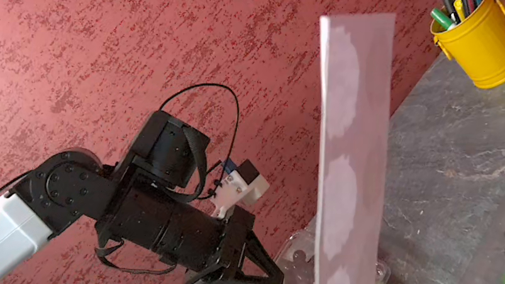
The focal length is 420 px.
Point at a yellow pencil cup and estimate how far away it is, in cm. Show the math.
Position in the image: (485, 45)
Edges: (466, 17), (503, 83)
Size in pixels = √((503 − 466)² + (83 − 17)²) = 76 px
Actual size ≈ 11.3 cm
Depth = focal length × actual size / size in pixels = 420 × 11.3 / 76 = 62.4 cm
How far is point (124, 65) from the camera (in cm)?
69.0
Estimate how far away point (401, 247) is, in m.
0.572
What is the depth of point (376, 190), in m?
0.097
